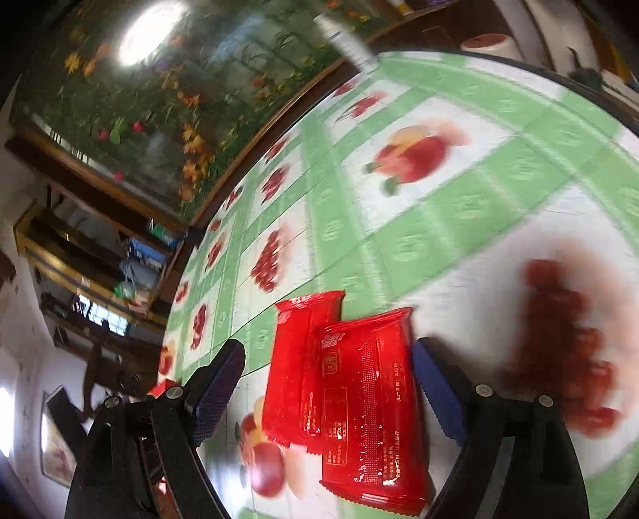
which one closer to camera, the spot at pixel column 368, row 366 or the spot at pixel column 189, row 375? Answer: The nearer one is the spot at pixel column 368, row 366.
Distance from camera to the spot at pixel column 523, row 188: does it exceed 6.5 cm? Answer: Yes
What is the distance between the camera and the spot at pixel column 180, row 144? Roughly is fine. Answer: 105 cm or so.
